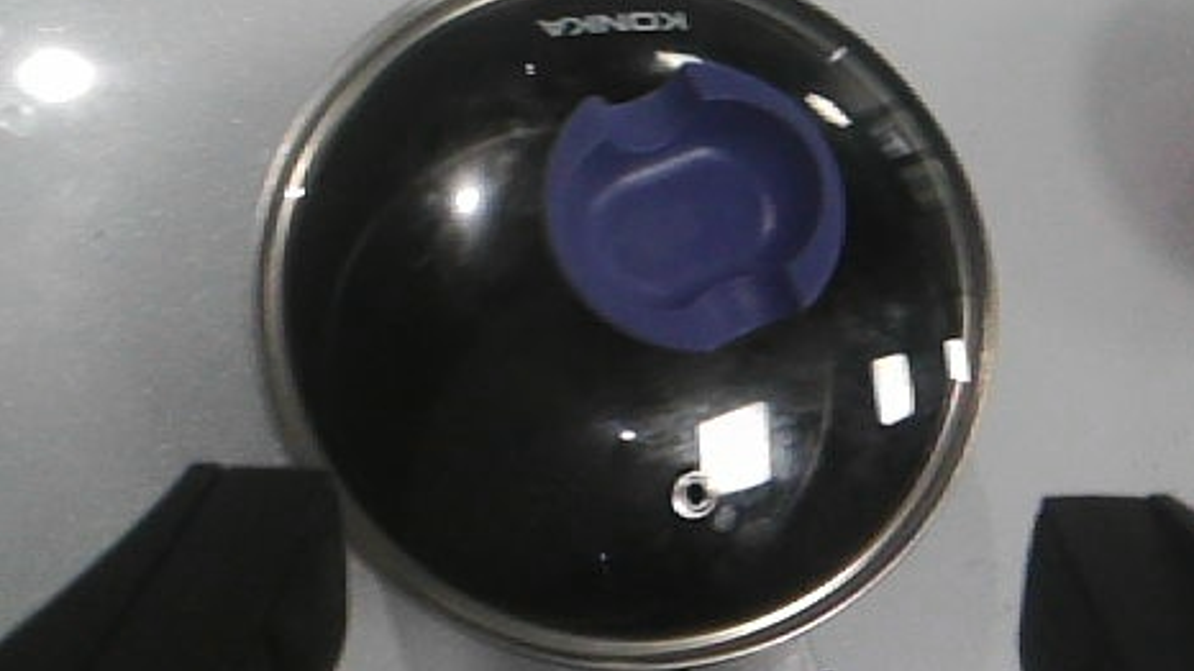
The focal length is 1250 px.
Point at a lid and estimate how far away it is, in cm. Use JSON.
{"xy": [629, 265], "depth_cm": 24.3}
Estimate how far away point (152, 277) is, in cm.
35.4
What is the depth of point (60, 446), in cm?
33.4
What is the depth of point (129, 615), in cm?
8.5
